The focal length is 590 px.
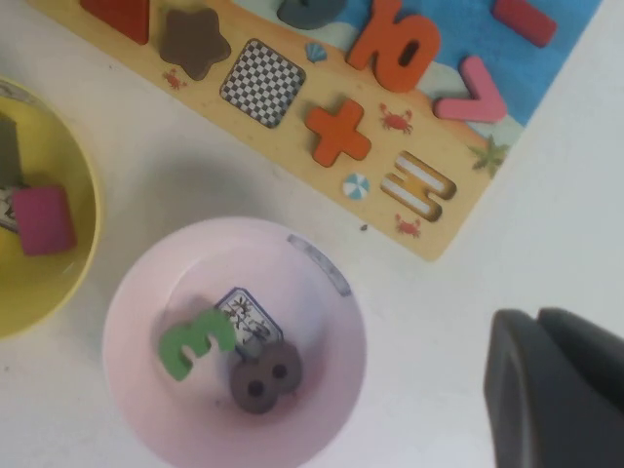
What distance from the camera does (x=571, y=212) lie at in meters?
0.32

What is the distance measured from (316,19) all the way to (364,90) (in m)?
0.04

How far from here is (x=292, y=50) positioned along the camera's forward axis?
0.32 meters

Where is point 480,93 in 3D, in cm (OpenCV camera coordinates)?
(9.2, -7.7, 30.9)

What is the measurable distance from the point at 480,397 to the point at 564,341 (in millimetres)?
242

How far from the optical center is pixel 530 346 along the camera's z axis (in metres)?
0.10

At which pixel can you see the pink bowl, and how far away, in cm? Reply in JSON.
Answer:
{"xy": [322, 293], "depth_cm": 31.3}

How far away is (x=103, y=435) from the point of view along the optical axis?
324 mm

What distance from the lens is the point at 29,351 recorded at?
12.64 inches

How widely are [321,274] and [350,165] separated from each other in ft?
0.20

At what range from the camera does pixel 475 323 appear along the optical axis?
1.057 feet

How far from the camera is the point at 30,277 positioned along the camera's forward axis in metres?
0.31

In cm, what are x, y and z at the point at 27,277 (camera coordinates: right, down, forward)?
(-14.6, 1.9, 31.3)

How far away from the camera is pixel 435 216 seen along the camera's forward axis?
0.32 meters

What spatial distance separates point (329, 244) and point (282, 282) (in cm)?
3.3
